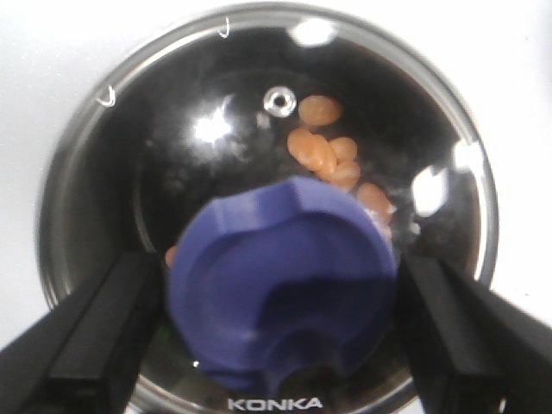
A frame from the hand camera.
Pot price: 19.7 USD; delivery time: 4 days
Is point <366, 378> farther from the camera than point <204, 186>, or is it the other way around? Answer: Point <204, 186> lies farther out.
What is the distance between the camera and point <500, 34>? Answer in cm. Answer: Roughly 24.3 cm from the viewpoint.
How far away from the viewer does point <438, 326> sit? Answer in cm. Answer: 8.5 cm, roughly.
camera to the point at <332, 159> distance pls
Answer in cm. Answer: About 23.8 cm.
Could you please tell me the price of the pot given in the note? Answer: 19.7 USD
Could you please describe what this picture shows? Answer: A wrist or gripper camera looks down at a round, dark, shiny pot or lid-like object marked KONKA, with small orange bean-like pieces and a small metal ring seen in it, and a blue-purple rounded object in front between two blurry dark gripper fingers.
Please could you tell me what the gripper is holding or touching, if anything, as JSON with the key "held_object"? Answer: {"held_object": "blue-purple rounded object"}
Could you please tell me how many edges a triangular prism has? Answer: A triangular prism has nine edges.
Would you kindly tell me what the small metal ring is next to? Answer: The small metal ring is next to the small orange bean-like pieces.
